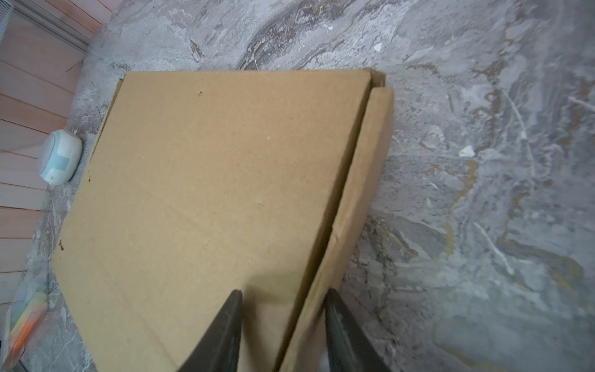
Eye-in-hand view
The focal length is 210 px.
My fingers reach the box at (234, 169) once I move 26 mm left, 40 mm up and 47 mm forward.
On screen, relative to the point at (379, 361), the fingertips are higher.
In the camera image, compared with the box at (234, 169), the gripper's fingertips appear lower.
